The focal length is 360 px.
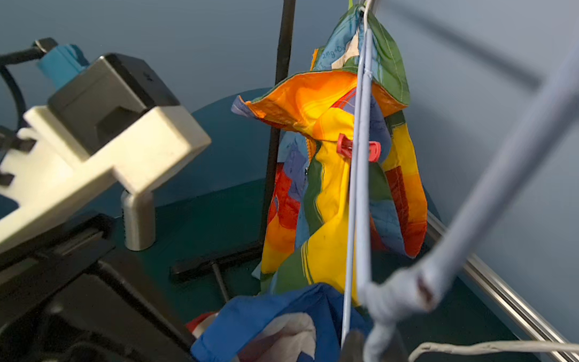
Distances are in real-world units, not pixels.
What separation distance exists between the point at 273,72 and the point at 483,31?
433 millimetres

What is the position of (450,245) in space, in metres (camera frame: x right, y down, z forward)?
(0.040, 0.015, 0.084)

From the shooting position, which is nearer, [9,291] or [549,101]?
[549,101]

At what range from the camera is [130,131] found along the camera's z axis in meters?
0.16

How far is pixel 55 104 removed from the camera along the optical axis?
0.531ft

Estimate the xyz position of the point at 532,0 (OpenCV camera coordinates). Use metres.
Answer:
(0.396, -0.276, 0.504)

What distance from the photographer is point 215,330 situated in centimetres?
18.4

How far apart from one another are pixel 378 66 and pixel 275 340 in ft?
0.90

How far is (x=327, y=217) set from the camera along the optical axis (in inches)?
11.01

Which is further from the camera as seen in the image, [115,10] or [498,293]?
[498,293]

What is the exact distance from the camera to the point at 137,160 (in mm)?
156

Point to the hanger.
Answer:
(410, 289)

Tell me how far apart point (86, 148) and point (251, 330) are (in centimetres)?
10.2

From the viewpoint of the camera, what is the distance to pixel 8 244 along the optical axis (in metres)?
0.17

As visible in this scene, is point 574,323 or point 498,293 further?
point 498,293

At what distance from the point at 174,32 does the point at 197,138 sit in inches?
22.15

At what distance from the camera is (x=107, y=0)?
0.59m

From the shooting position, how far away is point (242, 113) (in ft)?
1.08
